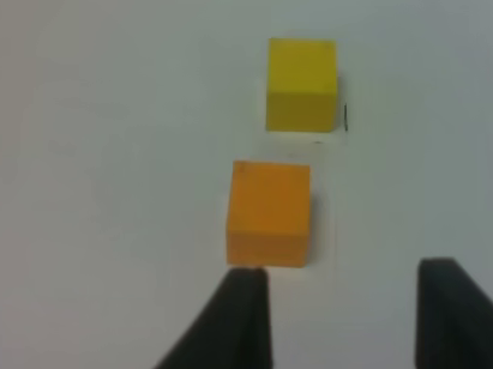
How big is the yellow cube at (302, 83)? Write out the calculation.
Real size ≈ 5.5 cm
Edges: (301, 130), (304, 39)
Size in pixels = √((304 − 301)² + (130 − 39)²) = 91 px
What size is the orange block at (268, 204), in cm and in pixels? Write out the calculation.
Real size ≈ 5.3 cm
Edges: (267, 264), (270, 163)
Size in pixels = √((270 − 267)² + (264 − 163)²) = 101 px
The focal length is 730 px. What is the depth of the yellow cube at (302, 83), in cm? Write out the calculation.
Depth = focal length × real size ÷ size in pixels = 730 × 5.5 ÷ 91 = 44.1 cm
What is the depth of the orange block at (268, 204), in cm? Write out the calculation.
Depth = focal length × real size ÷ size in pixels = 730 × 5.3 ÷ 101 = 38.3 cm
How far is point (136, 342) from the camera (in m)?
0.356
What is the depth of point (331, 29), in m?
0.502
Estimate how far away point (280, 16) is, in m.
0.505
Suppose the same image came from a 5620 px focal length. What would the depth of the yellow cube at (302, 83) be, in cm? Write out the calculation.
Depth = focal length × real size ÷ size in pixels = 5620 × 5.5 ÷ 91 = 339.7 cm
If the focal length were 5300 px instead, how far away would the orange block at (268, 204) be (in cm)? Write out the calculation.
Depth = focal length × real size ÷ size in pixels = 5300 × 5.3 ÷ 101 = 278.1 cm
